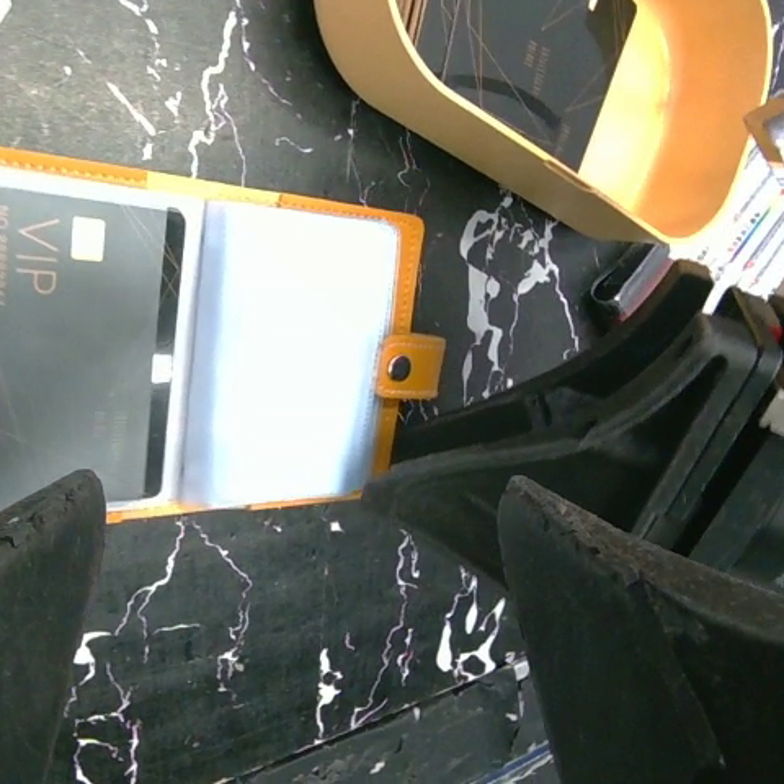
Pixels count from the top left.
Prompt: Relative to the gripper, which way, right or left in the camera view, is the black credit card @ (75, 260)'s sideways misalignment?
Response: Left

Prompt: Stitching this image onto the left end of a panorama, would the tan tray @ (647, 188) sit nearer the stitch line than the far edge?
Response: Yes

